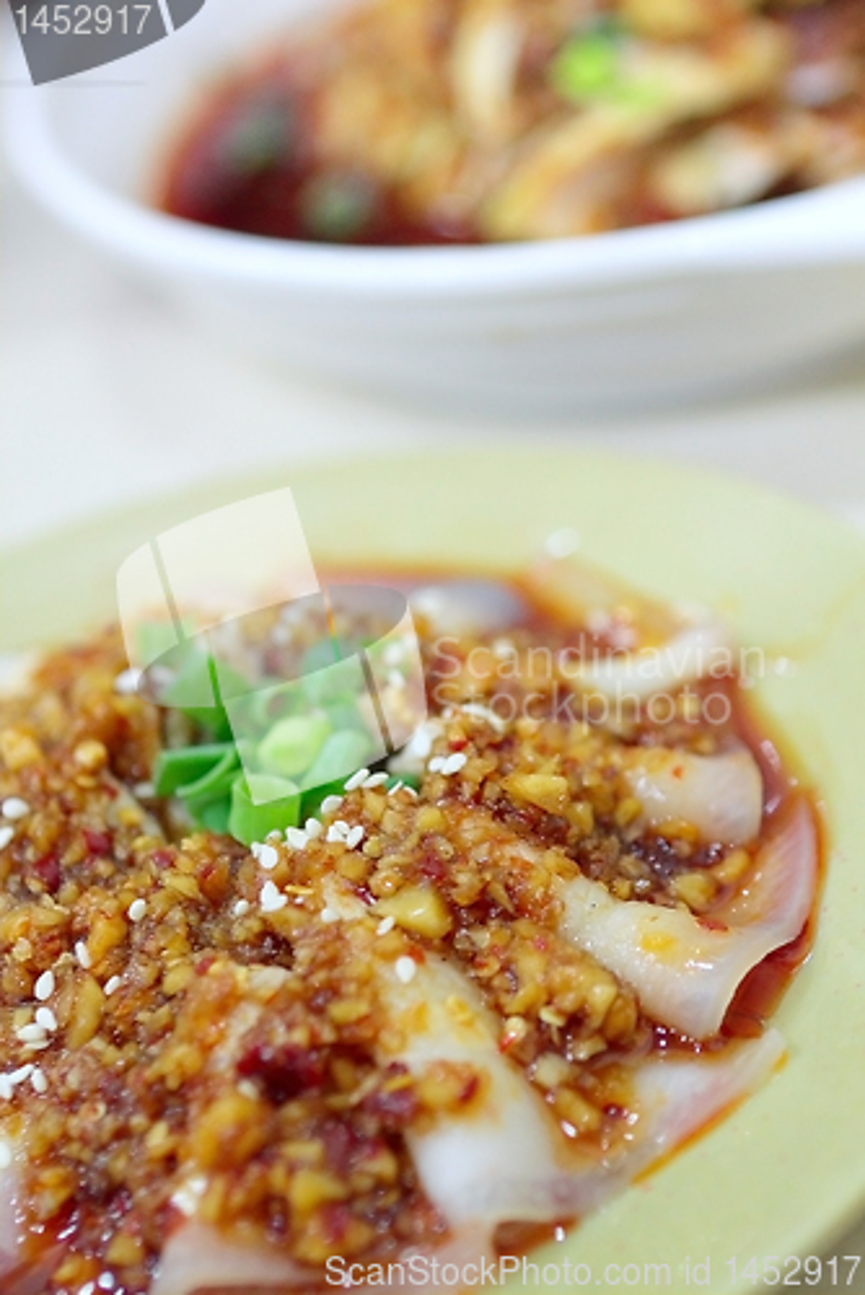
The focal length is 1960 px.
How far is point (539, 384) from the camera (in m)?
0.328
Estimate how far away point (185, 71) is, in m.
0.397
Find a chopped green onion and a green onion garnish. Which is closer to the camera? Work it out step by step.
Chopped green onion: pixel (589, 63), depth ≈ 35.7 cm
Green onion garnish: pixel (187, 765), depth ≈ 25.5 cm
Comparison: 25.5 < 35.7
Closer: green onion garnish
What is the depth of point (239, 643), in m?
0.270
